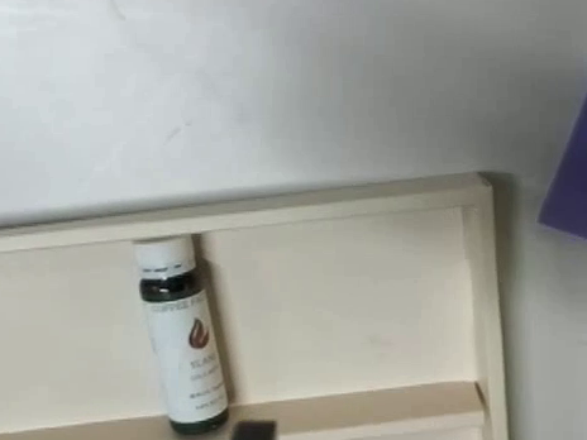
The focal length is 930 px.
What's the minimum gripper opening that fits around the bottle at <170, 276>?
Around 0.9 inches
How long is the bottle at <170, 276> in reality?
Around 3.0 inches
